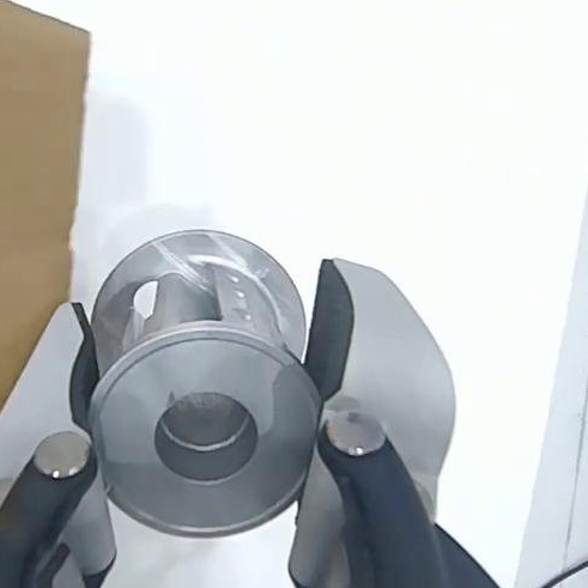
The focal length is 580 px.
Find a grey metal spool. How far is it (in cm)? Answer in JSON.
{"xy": [207, 407], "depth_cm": 10.4}
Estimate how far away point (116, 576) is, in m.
0.250
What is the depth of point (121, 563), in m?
0.250
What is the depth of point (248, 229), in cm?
24.0
